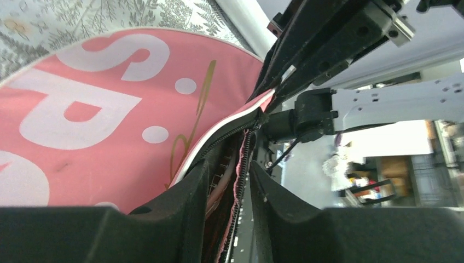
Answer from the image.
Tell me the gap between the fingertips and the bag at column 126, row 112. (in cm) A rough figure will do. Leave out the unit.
10
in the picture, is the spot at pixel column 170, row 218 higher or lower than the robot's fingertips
lower
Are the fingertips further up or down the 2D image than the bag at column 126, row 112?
down
